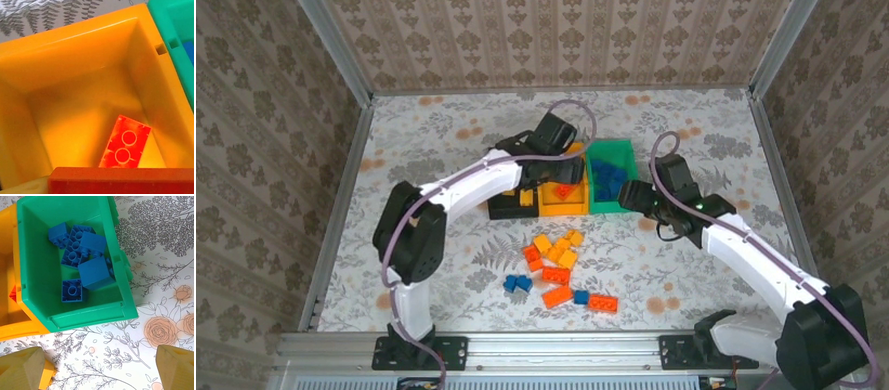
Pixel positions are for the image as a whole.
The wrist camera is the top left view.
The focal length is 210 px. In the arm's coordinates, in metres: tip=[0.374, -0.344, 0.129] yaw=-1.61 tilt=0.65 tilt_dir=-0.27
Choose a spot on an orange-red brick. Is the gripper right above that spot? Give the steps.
Orange-red brick: pixel (131, 191)
Going straight down, the gripper lands at: (130, 184)
Gap right in the image ≈ -0.004 m
Gap up in the image ≈ 0.001 m
Image right, in the arm's axes = (cos(yaw), sin(yaw)) = (cos(-1.61), sin(-1.61)) = (-0.039, -0.999)
Image up, in the arm's axes = (-sin(yaw), cos(yaw)) = (0.999, -0.039)
Move = gap right × image right + gap up × image up = -0.004 × (-0.039, -0.999) + 0.001 × (0.999, -0.039) = (0.001, 0.004) m
Target = tip + move = (0.374, -0.344) + (0.001, 0.004) = (0.375, -0.340) m
Distance to move = √(0.001² + 0.004²) = 0.004 m
Lined up (within 0.02 m)? 0.004 < 0.02, so yes
